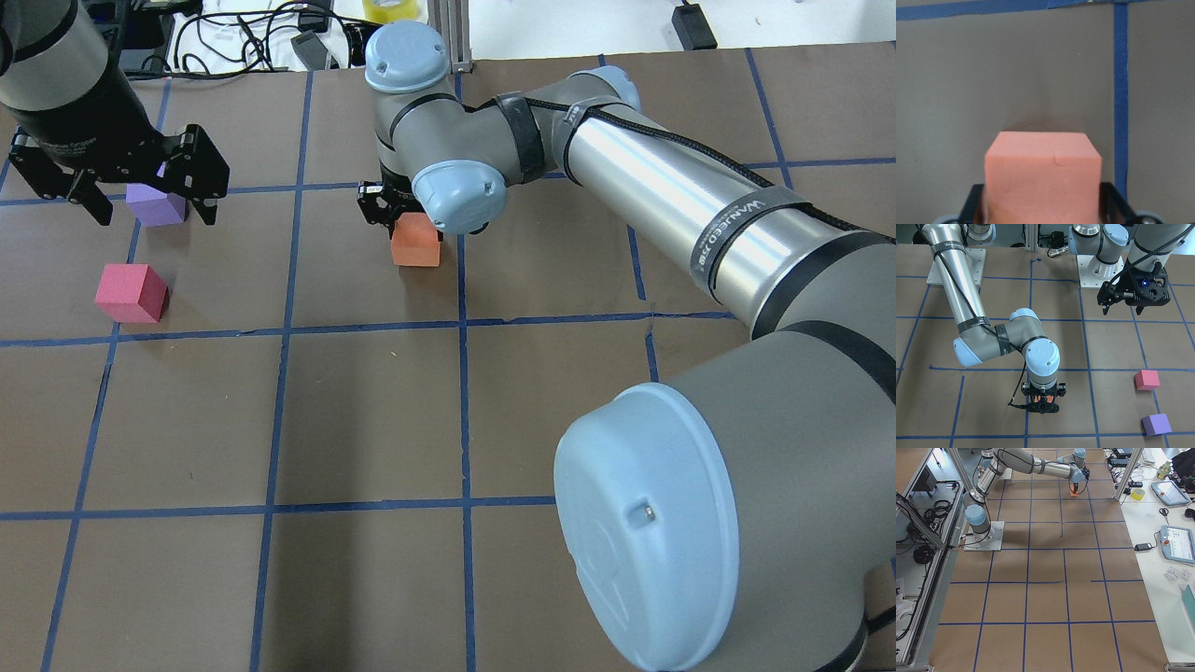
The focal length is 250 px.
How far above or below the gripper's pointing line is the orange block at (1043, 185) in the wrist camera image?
Up 1.9 centimetres
